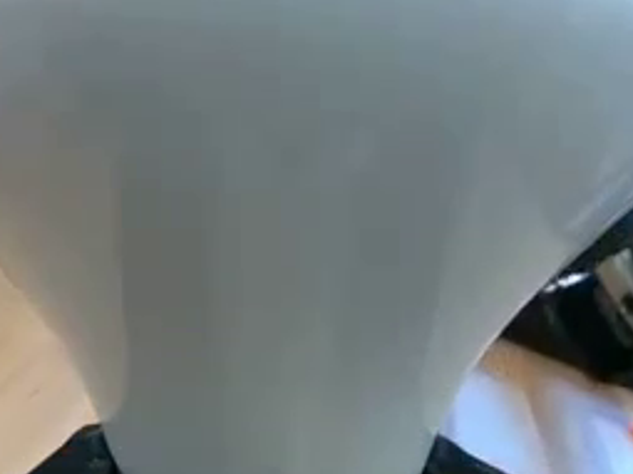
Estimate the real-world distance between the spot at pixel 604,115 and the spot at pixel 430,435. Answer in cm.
3.7 centimetres.
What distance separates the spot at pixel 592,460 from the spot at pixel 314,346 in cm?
46.0 centimetres.
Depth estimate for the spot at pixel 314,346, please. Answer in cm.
7.1 centimetres.
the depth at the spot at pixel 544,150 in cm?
6.7 centimetres.
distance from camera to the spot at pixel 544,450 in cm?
47.8 centimetres.
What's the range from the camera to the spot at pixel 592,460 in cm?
48.6 centimetres.
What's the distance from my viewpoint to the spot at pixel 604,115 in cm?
6.8 centimetres.
